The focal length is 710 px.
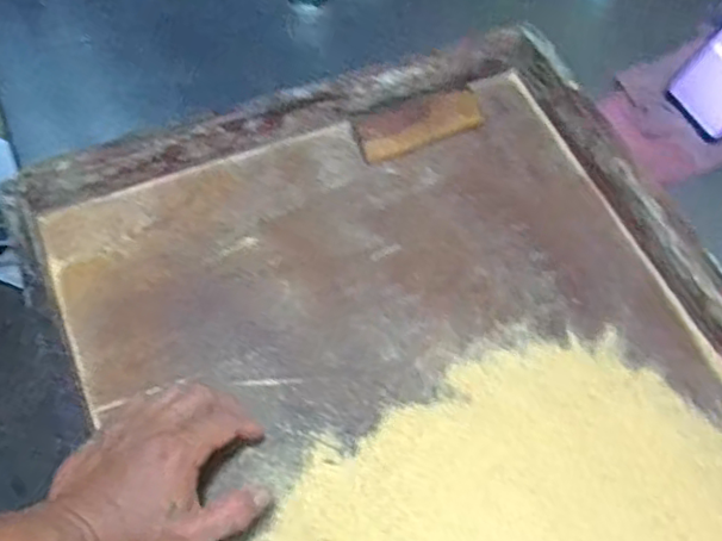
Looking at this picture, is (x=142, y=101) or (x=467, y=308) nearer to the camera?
(x=467, y=308)

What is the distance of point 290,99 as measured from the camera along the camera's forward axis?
64.5 centimetres

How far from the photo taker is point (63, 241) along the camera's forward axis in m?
0.609

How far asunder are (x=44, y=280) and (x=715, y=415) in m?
0.556

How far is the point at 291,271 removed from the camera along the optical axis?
0.611m

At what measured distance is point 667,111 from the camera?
2.417 feet

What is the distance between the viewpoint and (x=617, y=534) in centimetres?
51.6

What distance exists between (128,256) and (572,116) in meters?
0.424

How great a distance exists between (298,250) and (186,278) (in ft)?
0.322

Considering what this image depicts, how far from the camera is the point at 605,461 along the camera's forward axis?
54.5 centimetres

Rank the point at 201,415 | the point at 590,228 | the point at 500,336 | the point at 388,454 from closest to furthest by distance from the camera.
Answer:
the point at 201,415 < the point at 388,454 < the point at 500,336 < the point at 590,228

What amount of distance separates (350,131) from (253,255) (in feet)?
0.518

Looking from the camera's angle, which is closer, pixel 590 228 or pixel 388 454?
pixel 388 454

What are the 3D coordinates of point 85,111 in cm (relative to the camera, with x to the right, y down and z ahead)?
(-26.5, -15.3, 68.3)

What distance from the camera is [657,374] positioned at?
0.589m

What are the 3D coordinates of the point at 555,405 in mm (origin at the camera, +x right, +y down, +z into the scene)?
(154, 107, 562)

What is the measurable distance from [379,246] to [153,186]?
210 mm

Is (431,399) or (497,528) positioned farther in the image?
(431,399)

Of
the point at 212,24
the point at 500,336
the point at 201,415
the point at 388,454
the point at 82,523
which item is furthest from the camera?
the point at 212,24

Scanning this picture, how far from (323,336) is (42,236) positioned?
253mm

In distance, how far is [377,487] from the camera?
1.710 feet

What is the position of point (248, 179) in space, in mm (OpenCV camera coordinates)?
(-104, -84, 658)

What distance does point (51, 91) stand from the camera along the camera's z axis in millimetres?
692
